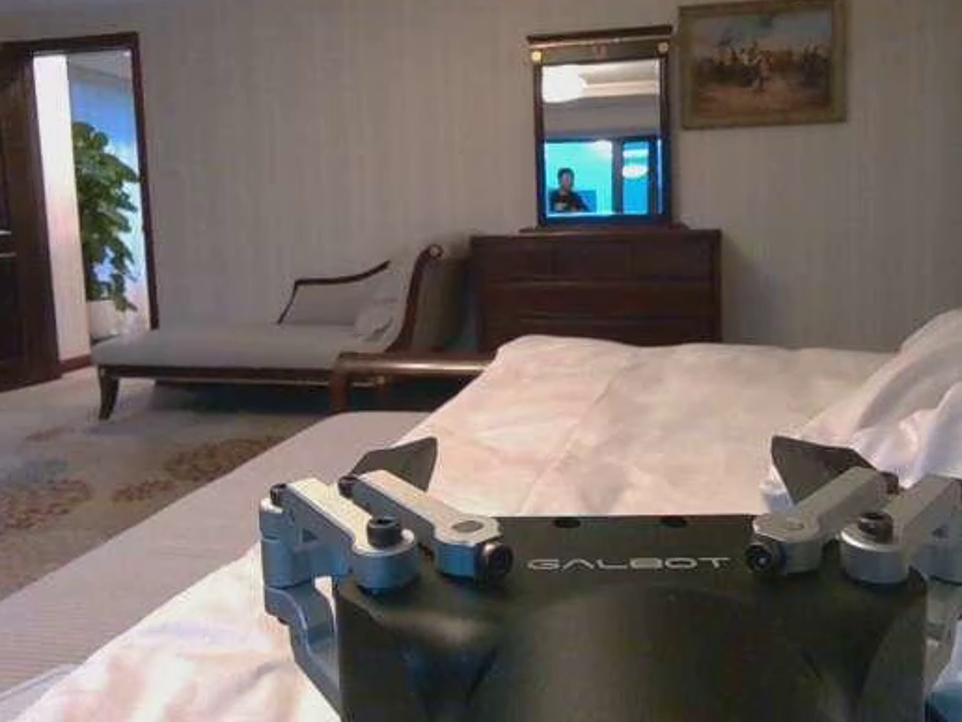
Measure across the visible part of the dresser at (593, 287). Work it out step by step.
Real span ≈ 108.9 cm
Edges: (477, 291), (719, 283)
Span in pixels = sqrt((719 - 477)^2 + (291 - 283)^2) = 242 px
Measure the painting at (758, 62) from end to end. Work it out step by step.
Real span ≈ 74.8 cm
Edges: (684, 66), (844, 58)
Span in pixels = sqrt((844 - 684)^2 + (66 - 58)^2) = 160 px
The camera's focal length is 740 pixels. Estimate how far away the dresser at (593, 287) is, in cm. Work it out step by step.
Depth = focal length * real span / span in pixels = 740 * 108.9 / 242 = 333.0 cm
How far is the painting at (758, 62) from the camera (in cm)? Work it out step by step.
Depth = focal length * real span / span in pixels = 740 * 74.8 / 160 = 345.9 cm
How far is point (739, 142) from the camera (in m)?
3.572
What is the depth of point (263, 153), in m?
3.980
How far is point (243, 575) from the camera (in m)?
0.673
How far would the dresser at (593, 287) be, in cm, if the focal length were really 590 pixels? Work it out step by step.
Depth = focal length * real span / span in pixels = 590 * 108.9 / 242 = 265.5 cm
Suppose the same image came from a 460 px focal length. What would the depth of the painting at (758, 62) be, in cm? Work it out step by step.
Depth = focal length * real span / span in pixels = 460 * 74.8 / 160 = 215.1 cm
